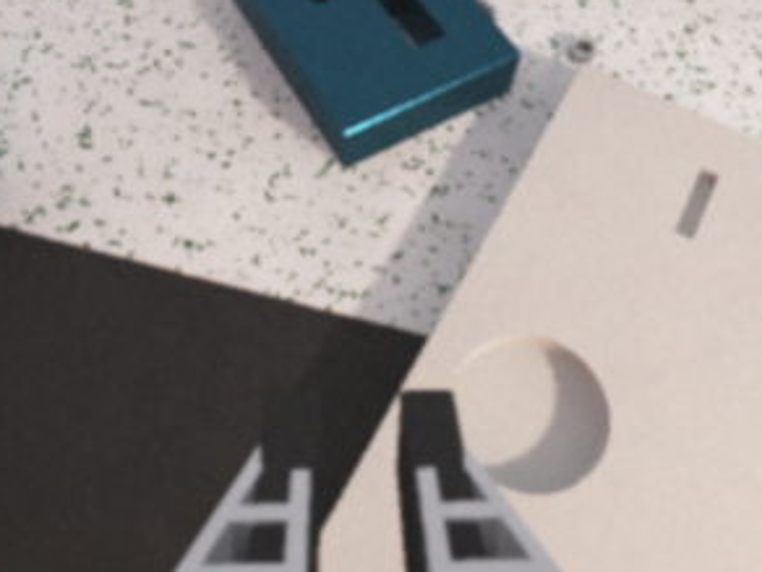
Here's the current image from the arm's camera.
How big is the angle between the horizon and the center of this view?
66°
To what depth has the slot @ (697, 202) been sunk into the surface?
5 mm
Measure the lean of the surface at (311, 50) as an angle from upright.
89°
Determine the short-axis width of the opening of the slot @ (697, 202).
6 mm
